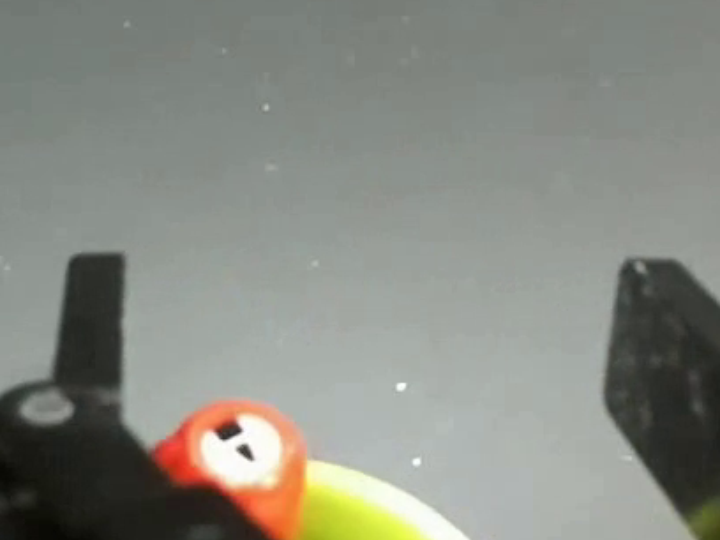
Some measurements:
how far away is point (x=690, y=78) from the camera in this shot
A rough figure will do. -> It's about 37 cm away.
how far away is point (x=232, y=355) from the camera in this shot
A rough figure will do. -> It's about 29 cm away.
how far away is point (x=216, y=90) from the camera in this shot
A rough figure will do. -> It's about 30 cm away.
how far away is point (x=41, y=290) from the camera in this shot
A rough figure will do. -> It's about 27 cm away.
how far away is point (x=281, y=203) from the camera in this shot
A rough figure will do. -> It's about 30 cm away.
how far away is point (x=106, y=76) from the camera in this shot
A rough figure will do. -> It's about 29 cm away.
